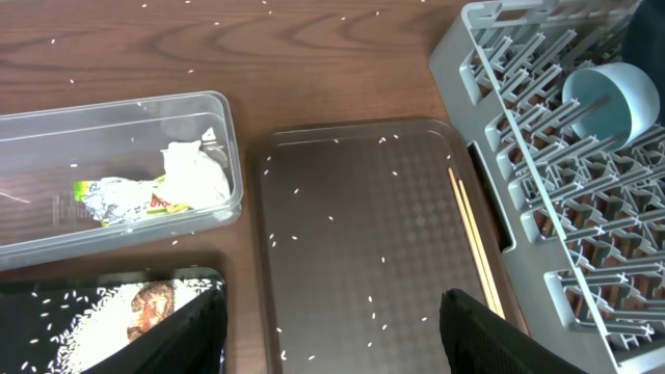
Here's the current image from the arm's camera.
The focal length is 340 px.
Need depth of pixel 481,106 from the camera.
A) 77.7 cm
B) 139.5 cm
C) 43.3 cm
C
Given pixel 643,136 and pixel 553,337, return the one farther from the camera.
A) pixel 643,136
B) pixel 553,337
A
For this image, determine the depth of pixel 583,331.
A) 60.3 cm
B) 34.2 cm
B
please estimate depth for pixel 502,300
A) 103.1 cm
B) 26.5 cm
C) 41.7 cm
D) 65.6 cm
C
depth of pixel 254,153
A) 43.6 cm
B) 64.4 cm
A
